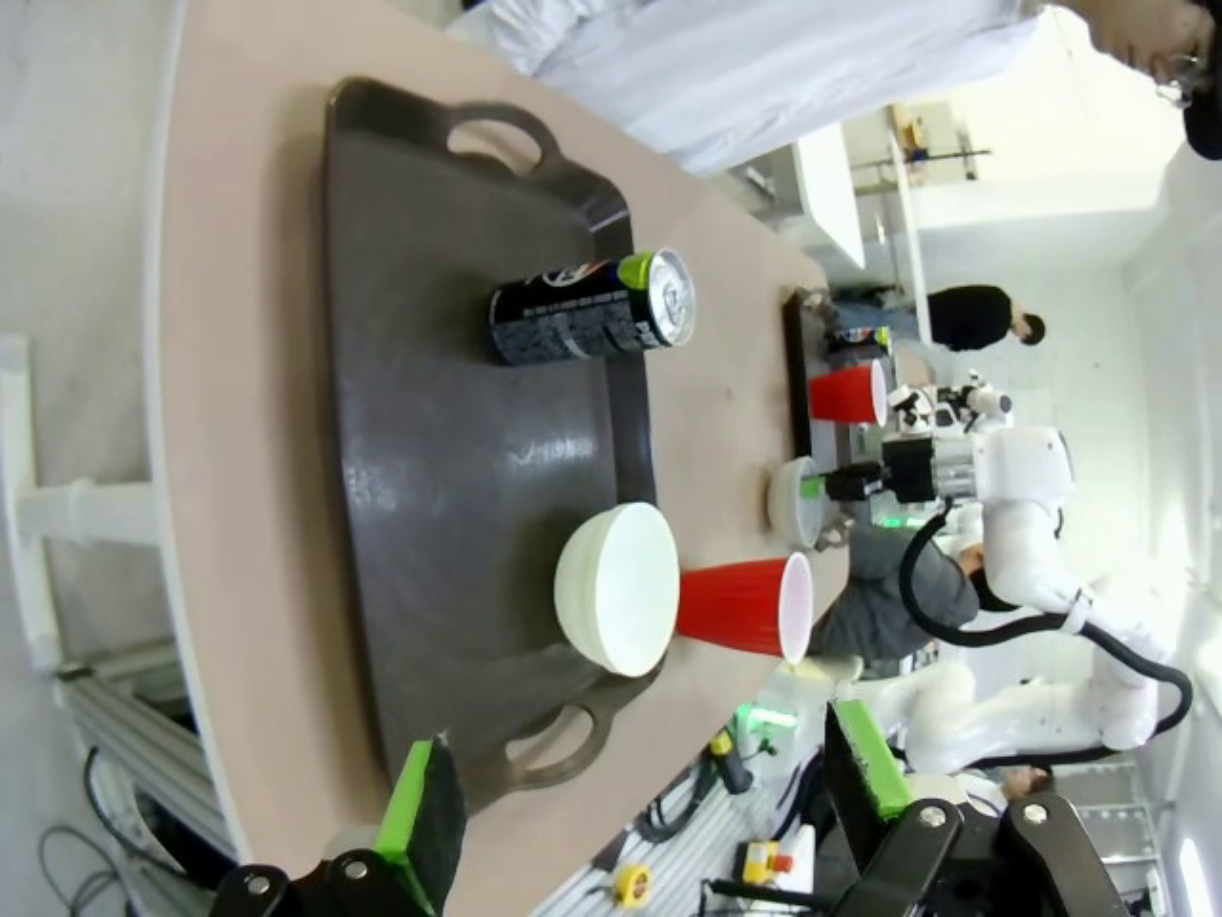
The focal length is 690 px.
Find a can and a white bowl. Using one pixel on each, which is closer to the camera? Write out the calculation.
Can: pixel (594, 312), depth ≈ 36.2 cm
White bowl: pixel (621, 587), depth ≈ 42.6 cm
Depths: 36.2 < 42.6
Answer: can
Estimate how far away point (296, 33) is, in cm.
28.9
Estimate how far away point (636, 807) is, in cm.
51.5
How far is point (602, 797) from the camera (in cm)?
48.5
